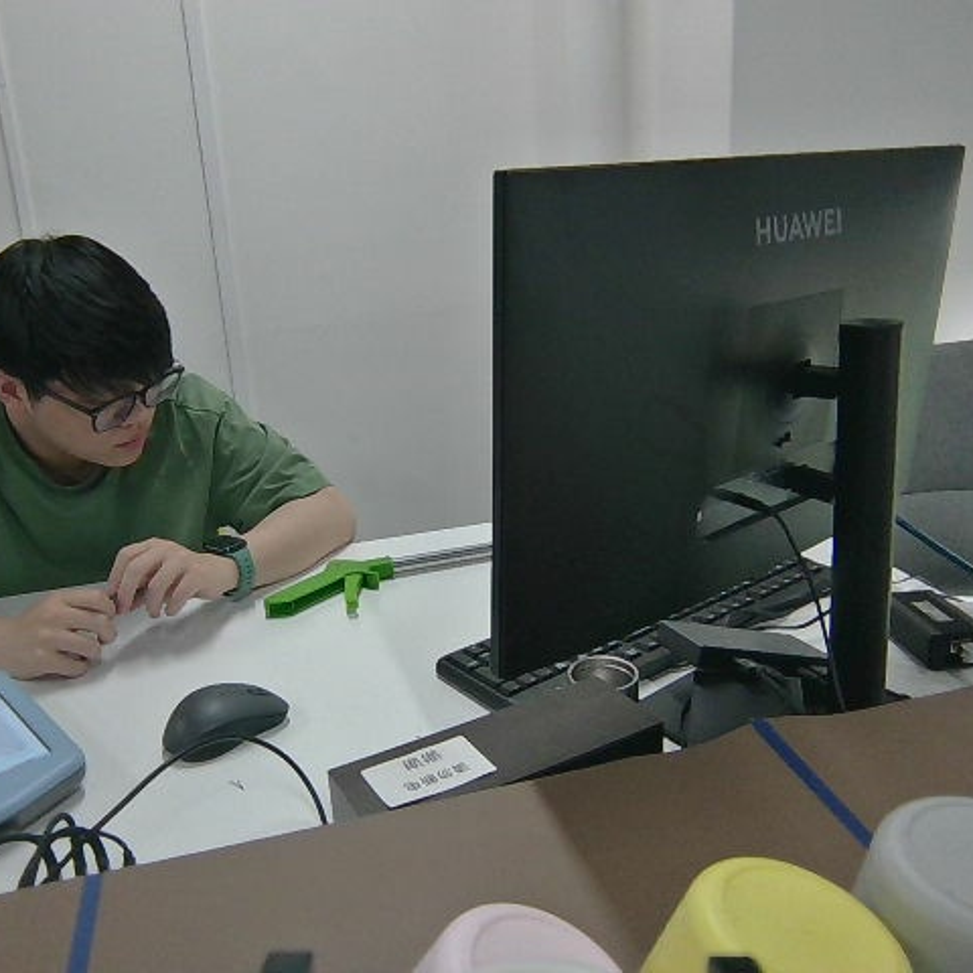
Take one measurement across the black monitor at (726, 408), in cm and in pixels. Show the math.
Real size ≈ 31.3 cm
Edges: (725, 588), (728, 158)
Apparent size = √((728 - 725)² + (588 - 158)²) = 430 px
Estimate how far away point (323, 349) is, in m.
2.374
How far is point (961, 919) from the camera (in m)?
0.232
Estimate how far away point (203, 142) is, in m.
2.167
